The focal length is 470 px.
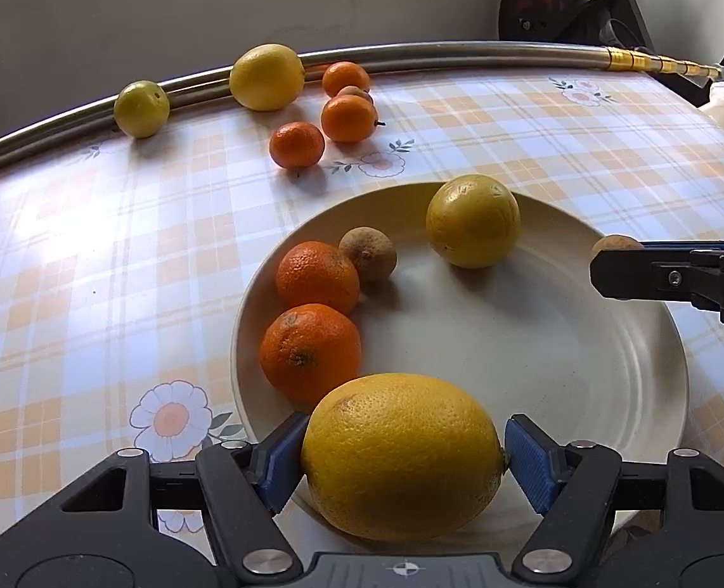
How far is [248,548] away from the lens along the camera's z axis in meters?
0.064

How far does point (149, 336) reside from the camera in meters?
0.221

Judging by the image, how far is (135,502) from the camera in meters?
0.074

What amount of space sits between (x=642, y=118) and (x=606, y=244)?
1.030ft

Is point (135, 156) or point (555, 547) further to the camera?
point (135, 156)

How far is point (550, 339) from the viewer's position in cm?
21.1

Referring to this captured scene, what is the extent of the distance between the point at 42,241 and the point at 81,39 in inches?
46.12

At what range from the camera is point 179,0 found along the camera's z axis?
1.059 metres

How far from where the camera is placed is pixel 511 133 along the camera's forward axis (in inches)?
13.50

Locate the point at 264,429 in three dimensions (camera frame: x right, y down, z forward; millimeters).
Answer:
(-37, 49, 167)

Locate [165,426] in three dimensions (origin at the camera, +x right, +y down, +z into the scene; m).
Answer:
(-0.087, 0.057, 0.190)

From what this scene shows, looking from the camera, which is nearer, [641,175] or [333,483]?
[333,483]

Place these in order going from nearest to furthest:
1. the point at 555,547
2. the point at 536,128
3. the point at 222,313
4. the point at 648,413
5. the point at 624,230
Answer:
the point at 555,547
the point at 648,413
the point at 222,313
the point at 624,230
the point at 536,128

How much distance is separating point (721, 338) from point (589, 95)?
11.61 inches

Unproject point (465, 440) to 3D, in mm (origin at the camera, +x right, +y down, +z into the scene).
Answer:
(26, 38, 116)

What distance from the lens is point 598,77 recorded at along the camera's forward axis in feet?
1.432

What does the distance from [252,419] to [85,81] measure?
140.8 cm

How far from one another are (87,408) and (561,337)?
0.229m

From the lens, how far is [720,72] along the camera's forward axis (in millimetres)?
496

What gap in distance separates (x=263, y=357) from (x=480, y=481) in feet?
0.316

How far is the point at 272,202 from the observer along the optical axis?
0.941 feet

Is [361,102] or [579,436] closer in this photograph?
[579,436]

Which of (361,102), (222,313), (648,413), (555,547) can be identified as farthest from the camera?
(361,102)
